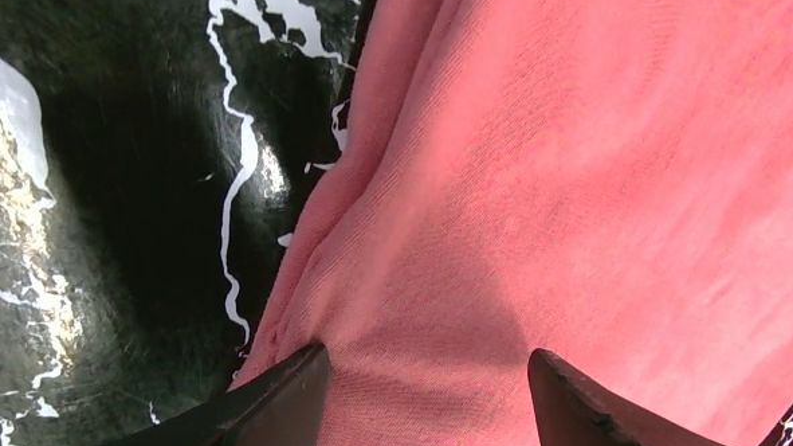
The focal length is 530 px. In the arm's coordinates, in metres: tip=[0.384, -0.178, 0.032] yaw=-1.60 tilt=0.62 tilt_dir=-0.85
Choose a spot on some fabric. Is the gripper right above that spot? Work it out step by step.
Fabric: pixel (597, 167)
Going straight down, the gripper lands at: (420, 356)
Offset right in the image ≈ 0.055 m
Offset up in the image ≈ 0.051 m
Image right, in the arm's axes = (cos(yaw), sin(yaw)) = (cos(-1.60), sin(-1.60)) = (-0.029, -1.000)
Image up, in the arm's axes = (-sin(yaw), cos(yaw)) = (1.000, -0.029)
Move = offset right × image right + offset up × image up = 0.055 × (-0.029, -1.000) + 0.051 × (1.000, -0.029) = (0.049, -0.056) m
Goal = tip + move = (0.384, -0.178) + (0.049, -0.056) = (0.433, -0.234) m
Length of the move = √(0.049² + (-0.056)²) = 0.074 m
Lined up (within 0.02 m)? 0.074 ≥ 0.02, so no
